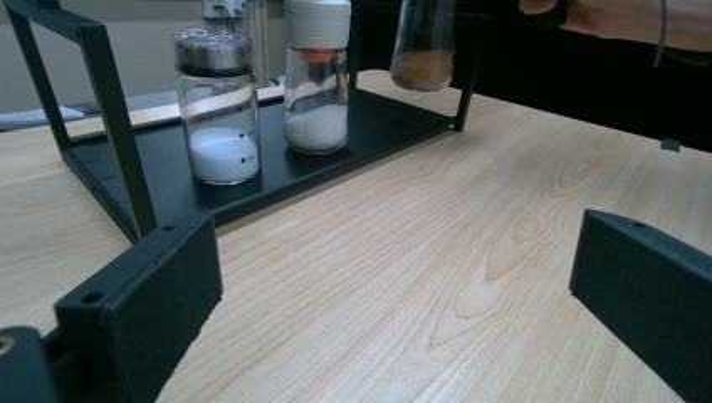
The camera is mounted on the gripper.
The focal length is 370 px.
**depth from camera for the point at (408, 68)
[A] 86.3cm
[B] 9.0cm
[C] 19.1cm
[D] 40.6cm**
D

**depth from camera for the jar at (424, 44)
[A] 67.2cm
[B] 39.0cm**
B

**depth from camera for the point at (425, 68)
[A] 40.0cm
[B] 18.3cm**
A

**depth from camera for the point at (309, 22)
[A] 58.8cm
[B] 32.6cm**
B

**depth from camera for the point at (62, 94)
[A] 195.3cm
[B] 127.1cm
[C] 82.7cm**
B

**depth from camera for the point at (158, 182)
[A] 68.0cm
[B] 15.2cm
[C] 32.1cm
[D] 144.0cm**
C

